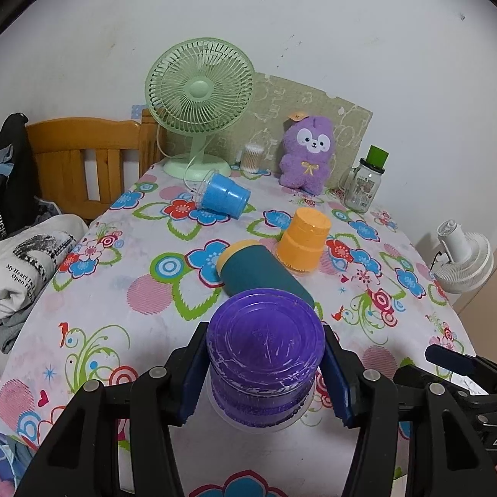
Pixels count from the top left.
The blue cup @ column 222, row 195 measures 8.1 cm across.
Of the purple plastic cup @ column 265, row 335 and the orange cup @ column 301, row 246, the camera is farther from the orange cup.
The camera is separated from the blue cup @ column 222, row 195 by 37.9 cm.
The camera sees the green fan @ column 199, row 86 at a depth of 32.4 cm.
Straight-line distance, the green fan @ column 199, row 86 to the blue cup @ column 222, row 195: 22.0 cm.
